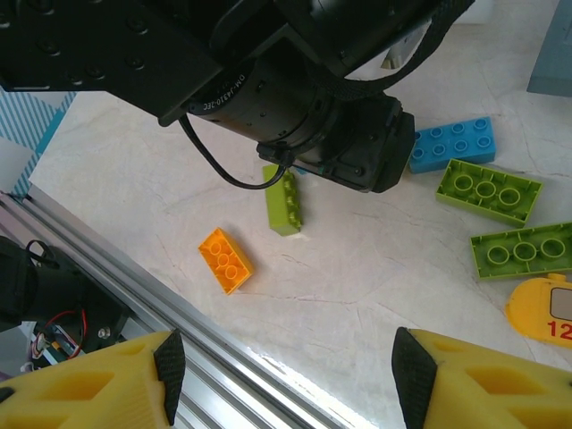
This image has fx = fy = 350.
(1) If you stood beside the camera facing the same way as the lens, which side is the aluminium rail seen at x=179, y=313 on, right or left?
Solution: left
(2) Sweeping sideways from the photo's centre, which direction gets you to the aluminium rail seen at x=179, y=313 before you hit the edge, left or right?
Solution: left
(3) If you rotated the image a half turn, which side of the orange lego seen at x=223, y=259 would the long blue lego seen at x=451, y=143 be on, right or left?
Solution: left
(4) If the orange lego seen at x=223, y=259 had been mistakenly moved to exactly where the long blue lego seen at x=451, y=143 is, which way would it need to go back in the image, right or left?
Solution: left
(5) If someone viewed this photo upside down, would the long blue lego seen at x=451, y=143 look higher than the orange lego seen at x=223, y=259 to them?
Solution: no
